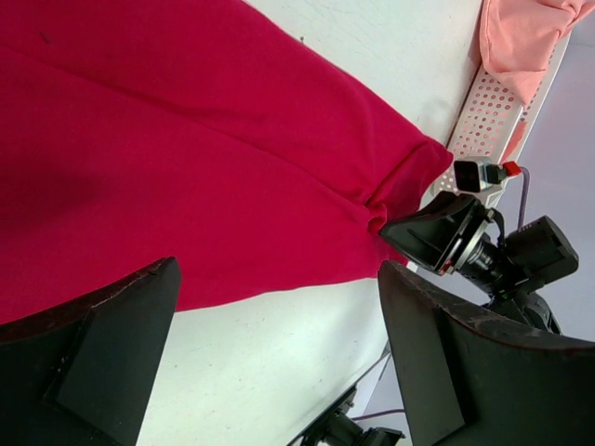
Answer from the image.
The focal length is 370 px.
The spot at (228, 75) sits 20.0 cm from the camera.
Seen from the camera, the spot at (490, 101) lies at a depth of 54.2 cm.
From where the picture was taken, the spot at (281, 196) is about 28.6 cm away.
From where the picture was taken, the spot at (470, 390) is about 7.4 cm away.
